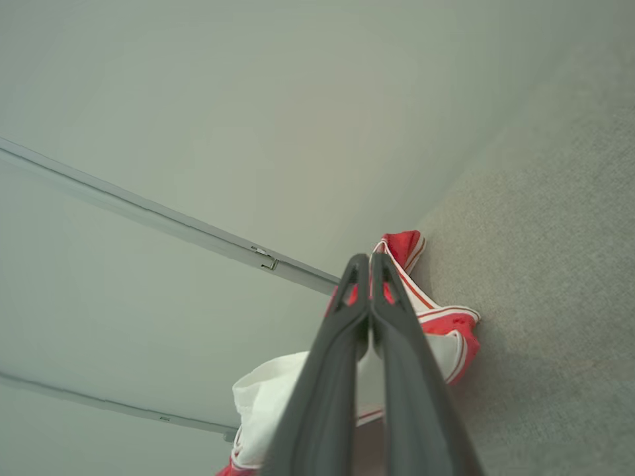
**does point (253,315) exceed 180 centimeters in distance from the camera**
no

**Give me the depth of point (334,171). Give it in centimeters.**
64.2 centimeters, roughly.

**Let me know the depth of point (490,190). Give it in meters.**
Around 0.299 meters.

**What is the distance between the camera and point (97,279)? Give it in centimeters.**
Close to 81.1 centimeters.

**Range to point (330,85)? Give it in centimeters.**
Around 54.8 centimeters.

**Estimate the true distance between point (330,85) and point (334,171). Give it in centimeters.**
About 15.8 centimeters, straight-line.

